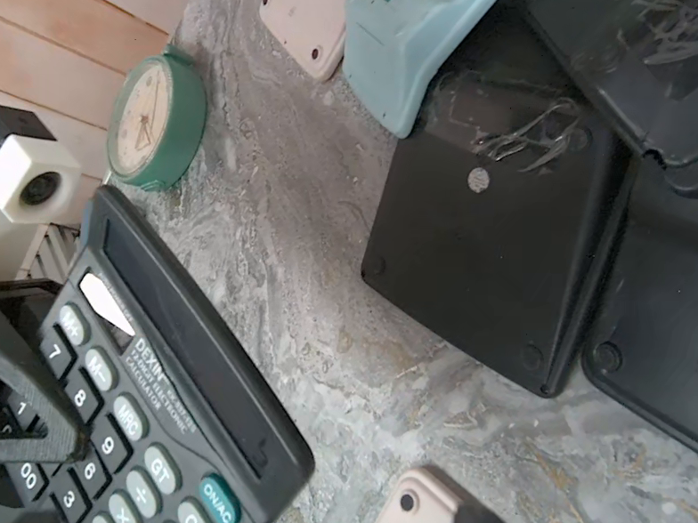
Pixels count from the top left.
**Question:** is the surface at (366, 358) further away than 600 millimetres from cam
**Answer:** no

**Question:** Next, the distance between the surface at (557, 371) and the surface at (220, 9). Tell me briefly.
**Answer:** Just about 442 millimetres.

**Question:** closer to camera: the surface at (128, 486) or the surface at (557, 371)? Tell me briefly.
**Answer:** The surface at (128, 486), I think.

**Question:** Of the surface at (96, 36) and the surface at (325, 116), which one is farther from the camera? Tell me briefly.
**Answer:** The surface at (96, 36) is more distant.

